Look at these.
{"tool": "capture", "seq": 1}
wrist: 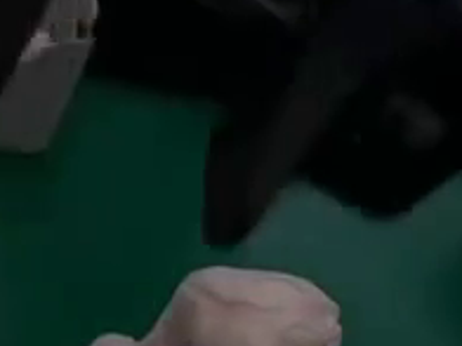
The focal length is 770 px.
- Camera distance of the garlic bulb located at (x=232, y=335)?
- 0.103 meters
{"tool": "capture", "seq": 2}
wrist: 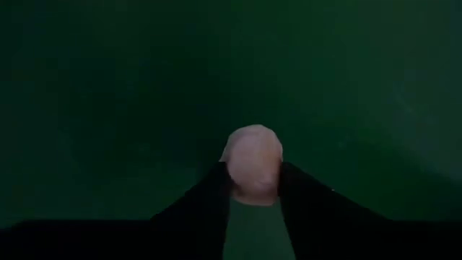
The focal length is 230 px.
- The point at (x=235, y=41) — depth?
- 0.101 meters
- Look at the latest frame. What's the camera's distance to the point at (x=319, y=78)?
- 0.111 meters
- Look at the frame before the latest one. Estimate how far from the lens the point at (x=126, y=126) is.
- 0.524 meters
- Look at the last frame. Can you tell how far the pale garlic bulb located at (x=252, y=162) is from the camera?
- 0.102 meters
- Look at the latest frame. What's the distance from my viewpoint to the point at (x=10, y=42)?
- 0.087 meters
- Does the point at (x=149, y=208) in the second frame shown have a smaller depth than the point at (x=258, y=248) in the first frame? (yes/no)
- yes
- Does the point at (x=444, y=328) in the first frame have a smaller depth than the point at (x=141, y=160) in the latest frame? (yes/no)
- no
